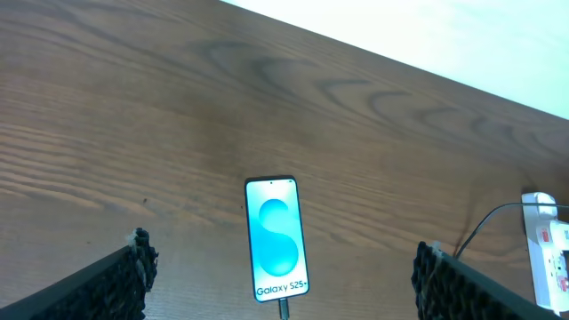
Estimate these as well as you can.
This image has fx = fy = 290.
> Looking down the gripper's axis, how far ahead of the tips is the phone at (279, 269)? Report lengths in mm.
roughly 208 mm
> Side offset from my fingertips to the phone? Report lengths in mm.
10 mm to the left
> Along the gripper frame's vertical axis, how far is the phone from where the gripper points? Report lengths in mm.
226 mm down
